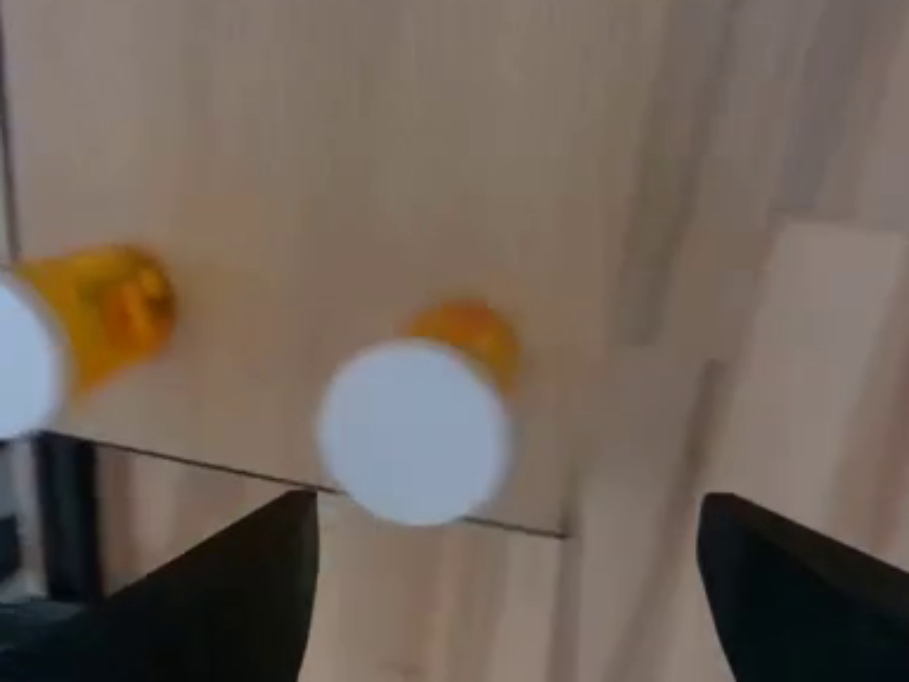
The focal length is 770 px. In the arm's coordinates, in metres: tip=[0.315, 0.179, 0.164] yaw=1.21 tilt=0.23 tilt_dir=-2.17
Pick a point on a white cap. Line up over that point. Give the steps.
White cap: at (415, 427)
Spot straight below the gripper: (583, 342)
Gap right in the image ≈ -0.033 m
Gap up in the image ≈ -0.006 m
Image right, in the arm's axes = (cos(yaw), sin(yaw)) = (cos(1.21), sin(1.21)) = (0.353, 0.936)
Image up, in the arm's axes = (-sin(yaw), cos(yaw)) = (-0.936, 0.353)
Move = gap right × image right + gap up × image up = -0.033 × (0.353, 0.936) + (-0.006) × (-0.936, 0.353) = (-0.006, -0.033) m
New position = tip + move = (0.315, 0.179) + (-0.006, -0.033) = (0.309, 0.146) m
Length of the move = √((-0.006)² + (-0.033)²) = 0.034 m
Lined up already (within 0.02 m)? 0.034 ≥ 0.02, so no
